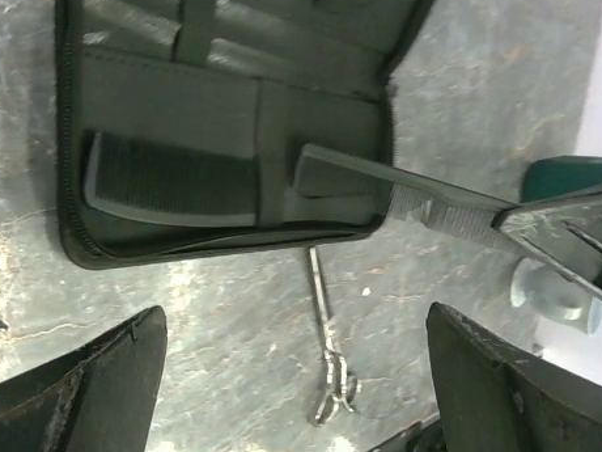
Is it the case that the spot at pixel (198, 241) is closer to the camera than the spot at pixel (327, 68)? Reply YES or NO.
YES.
Is it the case that the spot at pixel (159, 74) is closer to the camera than the spot at pixel (292, 229)? Reply YES or NO.
YES.
The spot at pixel (187, 160) is how far from the camera?
The depth is 23.9 centimetres.
How far is the spot at pixel (106, 250) from me, looking through this camera?
Depth: 21.5 centimetres.
Is the spot at pixel (118, 118) nearer than 40 centimetres to the camera or not? Reply YES or NO.
YES.
